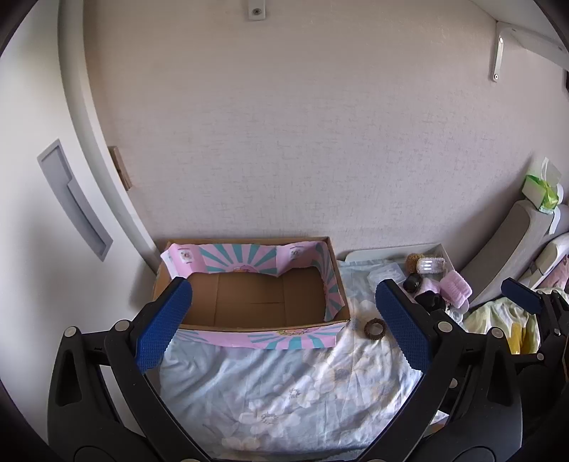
Which object, pixel (378,382) or pixel (413,234), has more distance to the camera?
Options: pixel (378,382) | pixel (413,234)
=> pixel (413,234)
From the camera's point of view, is pixel (412,341) more than 3 centimeters away?
Options: No | Yes
=> Yes
how far is it pixel (412,341) to pixel (377,58)
Options: 15.1 centimeters | 42.2 centimeters | 21.3 centimeters | 29.9 centimeters
=> 29.9 centimeters
Need to know if pixel (377,58) is further from the camera than pixel (383,150).
Options: No | Yes
=> No
Give me the range from the camera to pixel (306,119).
Options: 46.3 centimeters | 25.6 centimeters
=> 25.6 centimeters
